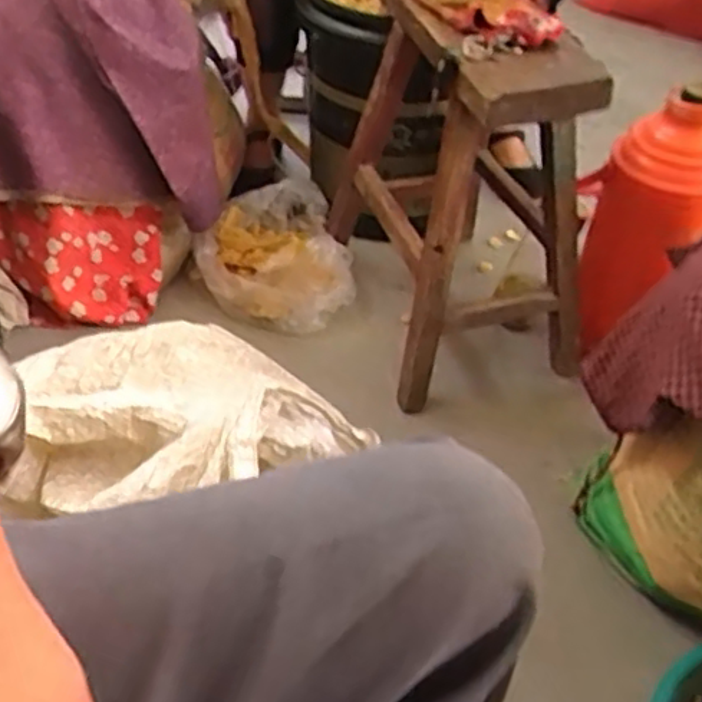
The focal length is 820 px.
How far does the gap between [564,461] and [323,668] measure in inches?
28.39

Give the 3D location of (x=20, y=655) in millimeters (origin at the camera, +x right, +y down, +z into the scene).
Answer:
(-79, 72, 192)

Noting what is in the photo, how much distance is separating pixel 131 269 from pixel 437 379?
1.584 feet

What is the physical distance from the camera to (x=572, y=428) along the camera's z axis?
1.114 m

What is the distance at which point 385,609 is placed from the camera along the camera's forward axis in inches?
14.69

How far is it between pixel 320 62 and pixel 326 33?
0.153 feet

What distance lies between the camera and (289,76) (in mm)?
1673

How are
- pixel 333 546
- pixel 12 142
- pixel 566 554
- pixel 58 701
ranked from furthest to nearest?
pixel 12 142 → pixel 566 554 → pixel 333 546 → pixel 58 701

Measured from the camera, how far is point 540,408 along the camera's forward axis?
116.8cm

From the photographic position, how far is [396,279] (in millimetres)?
1320

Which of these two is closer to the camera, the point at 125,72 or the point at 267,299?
the point at 125,72

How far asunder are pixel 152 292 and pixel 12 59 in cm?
35.4

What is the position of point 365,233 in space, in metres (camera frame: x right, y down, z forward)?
(0.024, -0.200, 1.404)

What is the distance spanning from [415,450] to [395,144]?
0.924 m

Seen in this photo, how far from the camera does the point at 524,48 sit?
0.897 m

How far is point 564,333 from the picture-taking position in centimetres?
110.1

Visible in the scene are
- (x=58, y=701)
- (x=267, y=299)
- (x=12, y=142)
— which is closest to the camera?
(x=58, y=701)

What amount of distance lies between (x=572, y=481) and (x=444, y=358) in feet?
1.058

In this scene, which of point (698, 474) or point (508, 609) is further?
point (698, 474)

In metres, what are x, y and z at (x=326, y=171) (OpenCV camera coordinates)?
(-0.042, -0.305, 1.408)

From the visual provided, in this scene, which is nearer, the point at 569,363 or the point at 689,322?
the point at 689,322

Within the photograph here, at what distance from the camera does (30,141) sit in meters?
1.057

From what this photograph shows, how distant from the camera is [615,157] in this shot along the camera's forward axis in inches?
41.48
